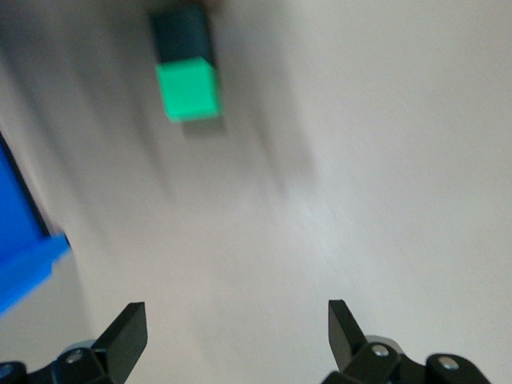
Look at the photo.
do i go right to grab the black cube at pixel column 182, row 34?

no

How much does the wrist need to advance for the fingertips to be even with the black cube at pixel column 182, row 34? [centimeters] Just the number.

5.6

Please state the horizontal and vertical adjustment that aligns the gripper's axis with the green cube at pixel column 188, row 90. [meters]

0.034 to the left; 0.122 up

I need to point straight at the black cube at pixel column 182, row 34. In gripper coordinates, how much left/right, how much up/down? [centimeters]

3.8 to the left; 15.8 up

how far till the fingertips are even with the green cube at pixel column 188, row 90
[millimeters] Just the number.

51

